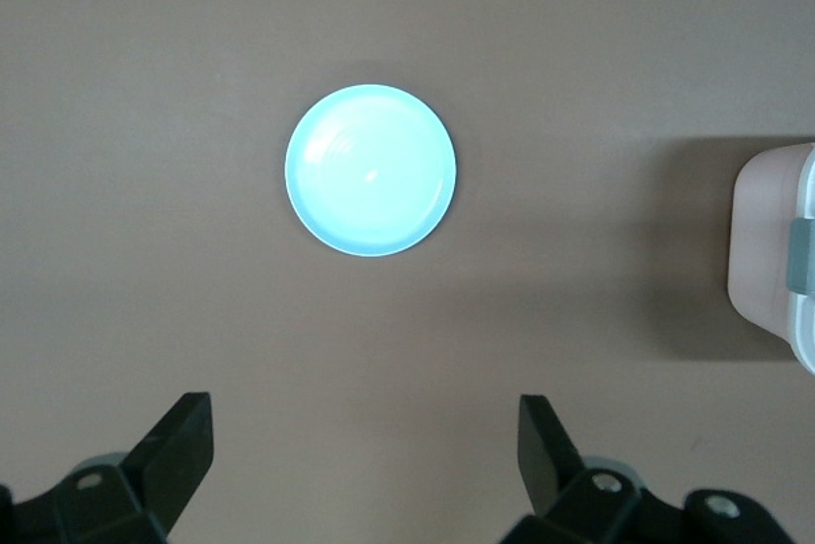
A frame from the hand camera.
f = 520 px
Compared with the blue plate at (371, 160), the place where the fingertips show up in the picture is lower.
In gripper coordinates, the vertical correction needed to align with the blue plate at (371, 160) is 10.0 cm up.
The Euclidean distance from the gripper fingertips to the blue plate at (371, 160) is 43.6 cm.
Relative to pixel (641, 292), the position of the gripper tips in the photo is lower.
